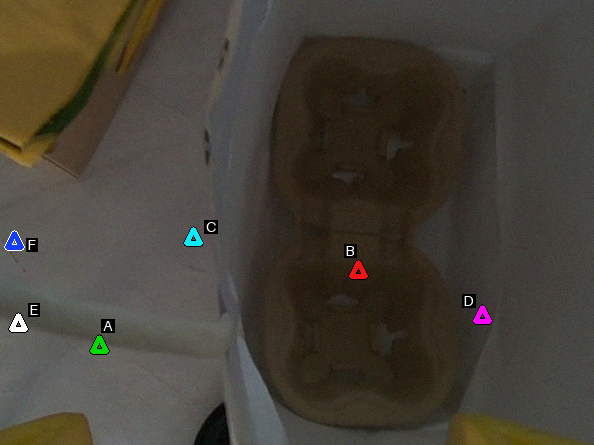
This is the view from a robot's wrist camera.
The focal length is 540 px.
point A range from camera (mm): 332
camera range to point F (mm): 333
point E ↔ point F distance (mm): 53
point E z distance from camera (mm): 329
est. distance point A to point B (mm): 170
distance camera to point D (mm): 321
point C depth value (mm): 344
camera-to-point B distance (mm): 319
